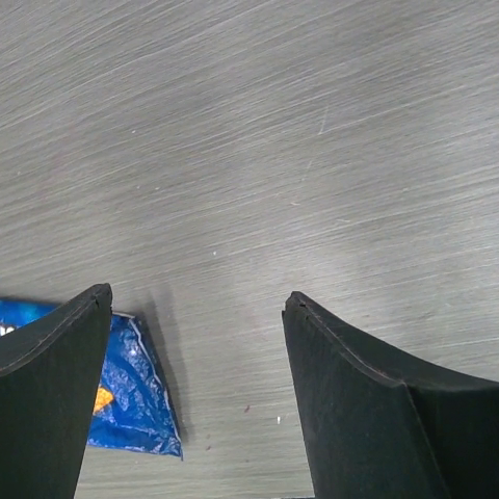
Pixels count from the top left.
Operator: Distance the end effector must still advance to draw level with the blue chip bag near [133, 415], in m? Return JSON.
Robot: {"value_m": 0.069}
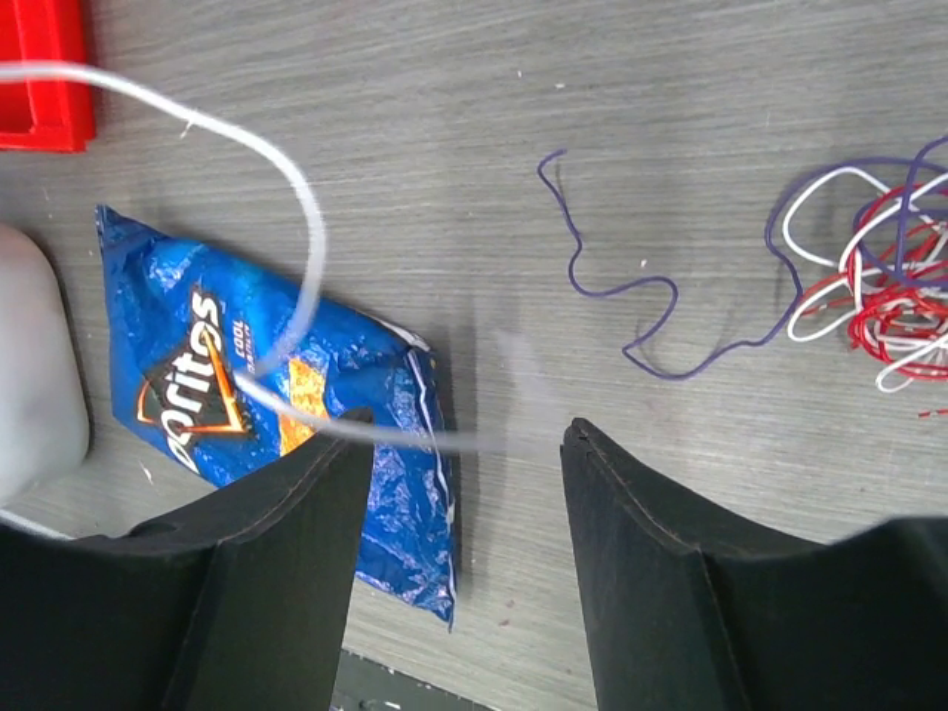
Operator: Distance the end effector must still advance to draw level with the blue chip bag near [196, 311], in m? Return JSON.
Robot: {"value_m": 0.183}
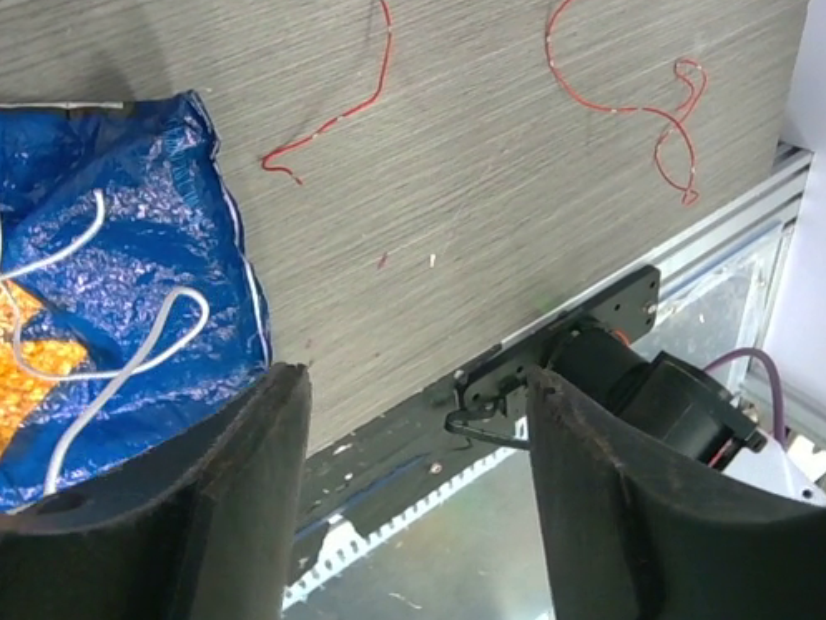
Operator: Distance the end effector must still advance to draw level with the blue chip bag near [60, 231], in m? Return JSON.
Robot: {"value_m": 0.079}
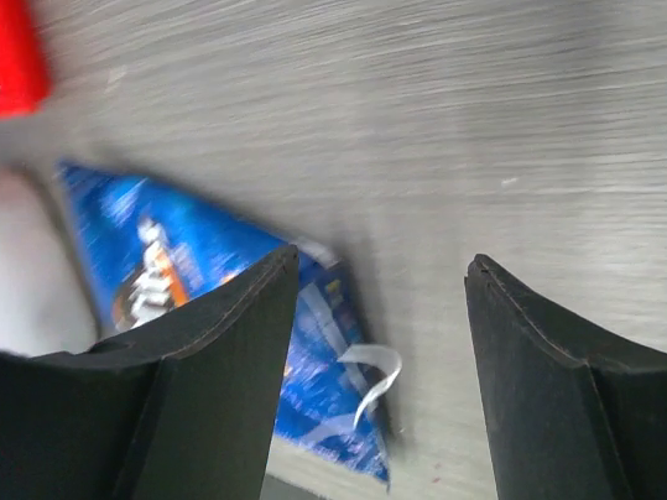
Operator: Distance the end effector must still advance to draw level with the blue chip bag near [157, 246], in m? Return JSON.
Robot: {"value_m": 0.131}
